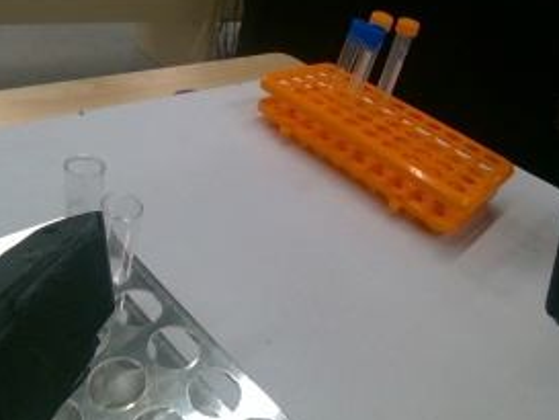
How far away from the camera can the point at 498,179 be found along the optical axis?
1.306 feet

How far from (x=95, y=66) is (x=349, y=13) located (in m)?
1.227

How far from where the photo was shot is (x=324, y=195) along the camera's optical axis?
0.399 meters

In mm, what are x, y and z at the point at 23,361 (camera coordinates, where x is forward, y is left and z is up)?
(63, 37, -22)

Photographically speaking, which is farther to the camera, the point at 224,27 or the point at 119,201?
the point at 224,27

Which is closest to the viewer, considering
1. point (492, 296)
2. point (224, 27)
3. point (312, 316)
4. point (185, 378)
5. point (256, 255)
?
point (185, 378)

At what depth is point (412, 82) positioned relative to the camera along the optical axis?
4.031 ft

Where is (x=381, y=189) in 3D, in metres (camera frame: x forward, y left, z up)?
(0.400, -0.092, 0.018)

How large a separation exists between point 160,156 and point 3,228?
140 mm

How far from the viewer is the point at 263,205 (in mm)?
367

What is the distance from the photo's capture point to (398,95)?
1279 mm

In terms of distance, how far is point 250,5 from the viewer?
57.80 inches

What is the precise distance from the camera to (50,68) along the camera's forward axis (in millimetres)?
1878

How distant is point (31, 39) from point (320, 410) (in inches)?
91.93

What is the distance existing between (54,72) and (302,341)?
195.9 cm

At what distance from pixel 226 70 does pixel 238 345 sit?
17.80 inches

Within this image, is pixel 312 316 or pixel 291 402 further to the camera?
pixel 312 316

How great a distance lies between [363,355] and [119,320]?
0.526 feet

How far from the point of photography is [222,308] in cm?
27.6

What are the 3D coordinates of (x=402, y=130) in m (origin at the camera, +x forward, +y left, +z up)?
(0.431, -0.119, 0.077)

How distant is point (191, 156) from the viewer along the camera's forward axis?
40.0 centimetres

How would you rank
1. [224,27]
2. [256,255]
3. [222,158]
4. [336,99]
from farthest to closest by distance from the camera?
[224,27] → [336,99] → [222,158] → [256,255]

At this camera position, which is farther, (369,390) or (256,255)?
(256,255)
